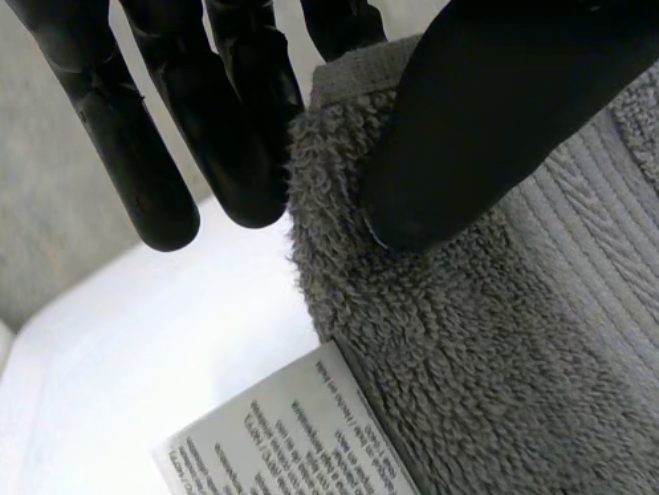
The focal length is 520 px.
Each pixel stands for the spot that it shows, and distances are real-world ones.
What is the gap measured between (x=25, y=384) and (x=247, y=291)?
0.824ft

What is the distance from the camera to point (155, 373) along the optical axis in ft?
1.267

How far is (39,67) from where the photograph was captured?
1.809 feet

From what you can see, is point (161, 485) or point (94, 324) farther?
point (94, 324)

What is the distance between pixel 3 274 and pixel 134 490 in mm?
434

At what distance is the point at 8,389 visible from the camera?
49.8cm

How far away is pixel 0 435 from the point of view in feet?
1.420

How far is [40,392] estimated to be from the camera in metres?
0.458

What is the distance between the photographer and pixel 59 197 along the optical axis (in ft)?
1.981

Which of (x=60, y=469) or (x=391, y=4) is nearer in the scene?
(x=60, y=469)

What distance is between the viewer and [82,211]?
61.9cm

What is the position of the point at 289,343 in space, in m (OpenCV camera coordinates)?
(-0.026, 0.061, 0.337)

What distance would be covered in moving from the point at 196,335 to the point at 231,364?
0.066 meters

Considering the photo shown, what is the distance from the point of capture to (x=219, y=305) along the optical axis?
42.3 centimetres

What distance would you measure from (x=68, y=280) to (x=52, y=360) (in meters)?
0.166

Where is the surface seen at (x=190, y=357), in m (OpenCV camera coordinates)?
(-0.102, 0.081, 0.381)

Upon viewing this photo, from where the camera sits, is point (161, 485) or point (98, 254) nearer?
point (161, 485)

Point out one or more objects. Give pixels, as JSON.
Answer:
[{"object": "white label", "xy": [289, 469]}]
